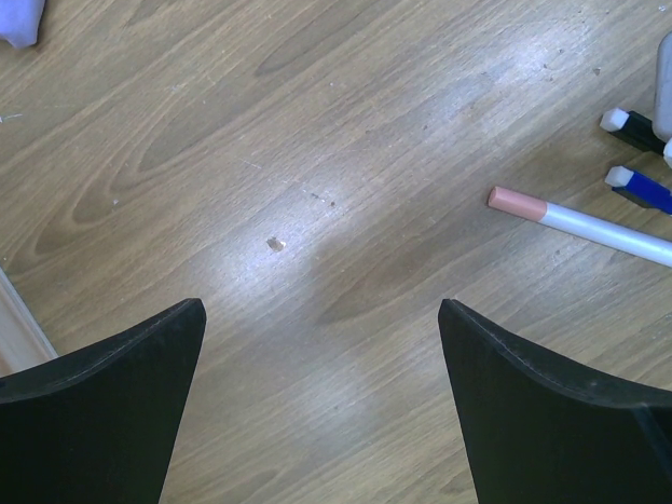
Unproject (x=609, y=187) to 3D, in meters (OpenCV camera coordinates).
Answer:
(0.159, -0.037, 0.242)

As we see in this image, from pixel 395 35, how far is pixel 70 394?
0.800 feet

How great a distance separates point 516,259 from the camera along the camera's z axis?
251 millimetres

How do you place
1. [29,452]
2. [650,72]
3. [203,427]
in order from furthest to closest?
1. [203,427]
2. [650,72]
3. [29,452]

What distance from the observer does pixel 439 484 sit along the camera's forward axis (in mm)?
267

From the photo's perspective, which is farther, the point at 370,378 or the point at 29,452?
the point at 370,378

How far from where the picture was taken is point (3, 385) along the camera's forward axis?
0.077 metres

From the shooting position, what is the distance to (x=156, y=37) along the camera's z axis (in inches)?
10.28

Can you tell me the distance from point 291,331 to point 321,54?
0.559 feet

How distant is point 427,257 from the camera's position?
0.840 ft

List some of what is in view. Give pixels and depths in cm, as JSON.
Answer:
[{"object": "pink-capped marker", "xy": [594, 221], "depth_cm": 23.9}]

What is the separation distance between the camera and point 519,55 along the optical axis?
0.791ft

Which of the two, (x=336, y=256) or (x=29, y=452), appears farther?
(x=336, y=256)

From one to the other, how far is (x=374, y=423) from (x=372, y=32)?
0.785 feet

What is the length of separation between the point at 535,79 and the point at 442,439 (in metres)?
0.225

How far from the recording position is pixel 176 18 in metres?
0.259

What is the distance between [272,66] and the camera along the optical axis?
0.838ft

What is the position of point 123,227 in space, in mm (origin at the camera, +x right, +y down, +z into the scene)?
(-138, -16, 274)
